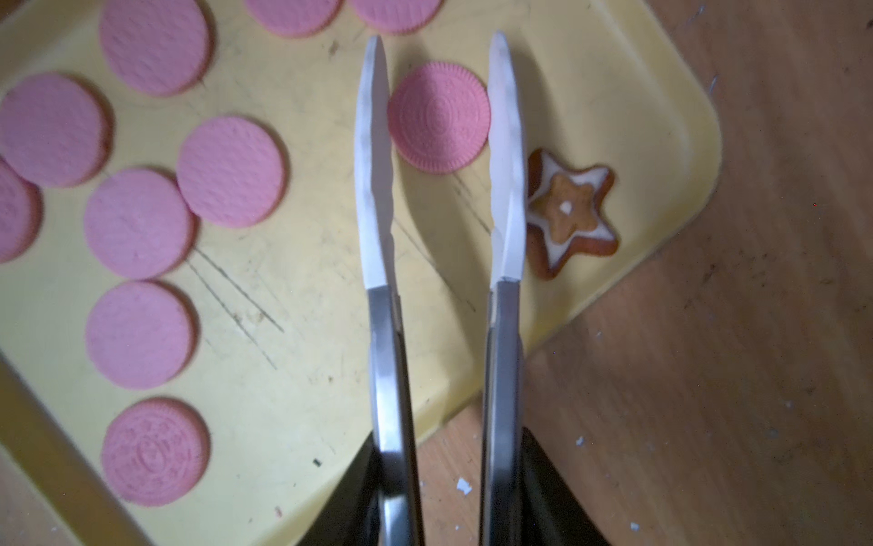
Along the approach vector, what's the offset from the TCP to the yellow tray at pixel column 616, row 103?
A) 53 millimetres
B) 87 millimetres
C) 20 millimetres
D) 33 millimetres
B

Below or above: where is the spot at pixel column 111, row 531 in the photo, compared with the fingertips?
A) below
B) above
A

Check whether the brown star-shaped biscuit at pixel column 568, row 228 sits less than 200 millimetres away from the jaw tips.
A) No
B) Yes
B

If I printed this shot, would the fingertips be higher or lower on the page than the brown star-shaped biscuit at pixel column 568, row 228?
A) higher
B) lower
B

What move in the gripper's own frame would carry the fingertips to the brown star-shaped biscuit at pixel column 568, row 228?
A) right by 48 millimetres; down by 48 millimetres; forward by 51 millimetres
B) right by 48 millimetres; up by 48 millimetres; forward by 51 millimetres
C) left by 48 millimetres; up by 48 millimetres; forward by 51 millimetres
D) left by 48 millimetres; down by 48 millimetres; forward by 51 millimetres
B

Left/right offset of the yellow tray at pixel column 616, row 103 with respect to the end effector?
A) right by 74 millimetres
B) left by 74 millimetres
A

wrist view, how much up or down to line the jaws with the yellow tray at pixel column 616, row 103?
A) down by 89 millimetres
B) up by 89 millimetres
B

